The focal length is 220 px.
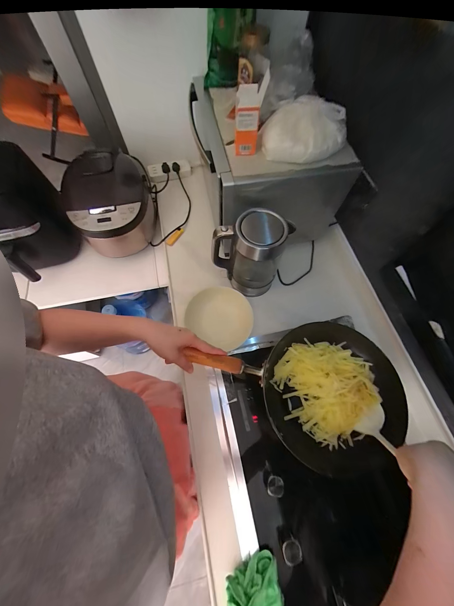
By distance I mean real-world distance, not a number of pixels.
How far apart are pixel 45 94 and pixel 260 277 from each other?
2186mm

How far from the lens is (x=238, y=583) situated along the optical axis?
43.8 cm

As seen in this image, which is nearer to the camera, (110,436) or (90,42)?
(110,436)

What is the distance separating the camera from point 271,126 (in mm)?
499

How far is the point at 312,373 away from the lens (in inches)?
20.34

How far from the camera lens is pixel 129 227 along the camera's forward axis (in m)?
0.66

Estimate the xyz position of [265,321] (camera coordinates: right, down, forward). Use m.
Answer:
(0.123, 0.057, 0.696)

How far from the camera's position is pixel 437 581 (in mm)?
180

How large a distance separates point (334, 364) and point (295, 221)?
41.8 cm

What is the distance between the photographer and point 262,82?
0.44 meters

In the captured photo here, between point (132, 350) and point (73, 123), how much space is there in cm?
178.2

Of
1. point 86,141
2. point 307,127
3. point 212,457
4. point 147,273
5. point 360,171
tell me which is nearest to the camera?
point 307,127

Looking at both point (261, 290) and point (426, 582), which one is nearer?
point (426, 582)

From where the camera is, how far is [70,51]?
0.69m

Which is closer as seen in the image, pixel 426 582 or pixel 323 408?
pixel 426 582

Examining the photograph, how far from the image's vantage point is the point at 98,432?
0.25 metres

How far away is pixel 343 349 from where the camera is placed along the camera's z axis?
0.55 m

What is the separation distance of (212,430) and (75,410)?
950 millimetres

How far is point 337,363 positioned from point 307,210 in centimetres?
42.1

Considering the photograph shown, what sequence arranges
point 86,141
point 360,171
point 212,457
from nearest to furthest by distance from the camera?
point 360,171 < point 212,457 < point 86,141

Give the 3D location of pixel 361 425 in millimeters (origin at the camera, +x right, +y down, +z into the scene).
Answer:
(293, 267, 479)

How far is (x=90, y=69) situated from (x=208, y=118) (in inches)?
15.82

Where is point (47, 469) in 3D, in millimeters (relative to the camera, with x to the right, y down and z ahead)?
(-154, 143, 189)
